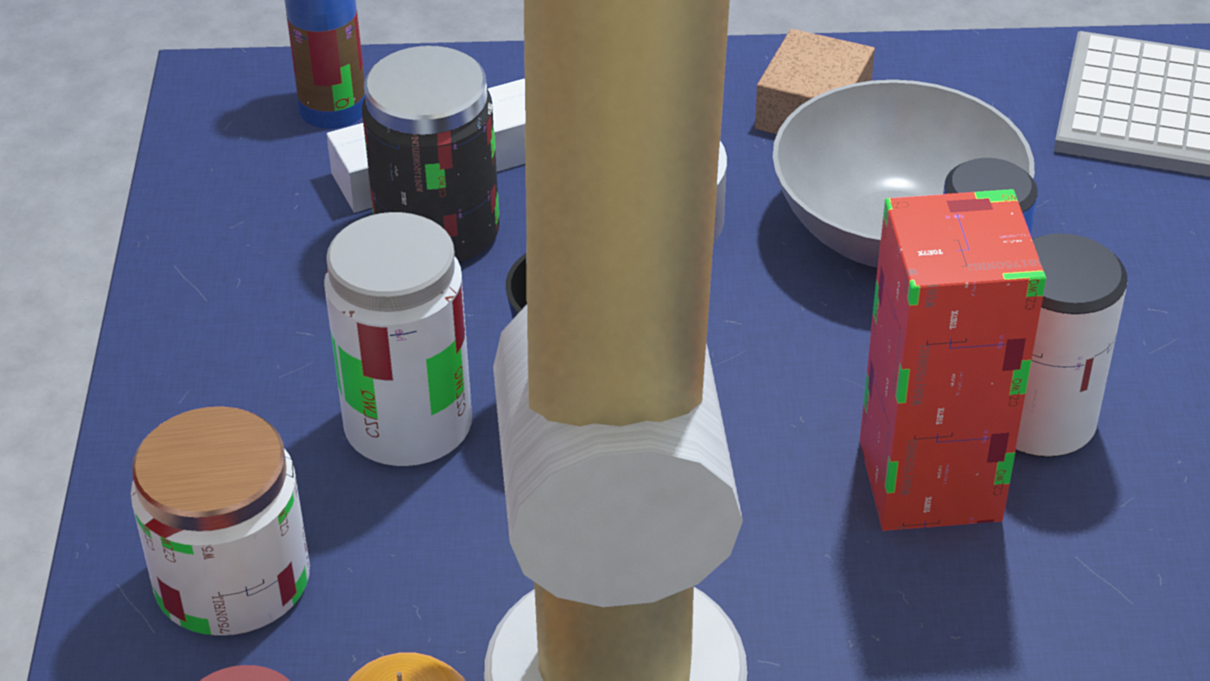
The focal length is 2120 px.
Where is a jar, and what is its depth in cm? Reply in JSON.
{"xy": [433, 143], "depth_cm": 129.1}
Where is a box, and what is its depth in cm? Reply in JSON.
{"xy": [949, 357], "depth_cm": 110.8}
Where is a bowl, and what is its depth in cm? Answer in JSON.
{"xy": [882, 155], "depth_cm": 141.9}
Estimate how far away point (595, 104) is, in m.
0.798
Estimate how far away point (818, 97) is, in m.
1.396
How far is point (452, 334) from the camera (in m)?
1.185
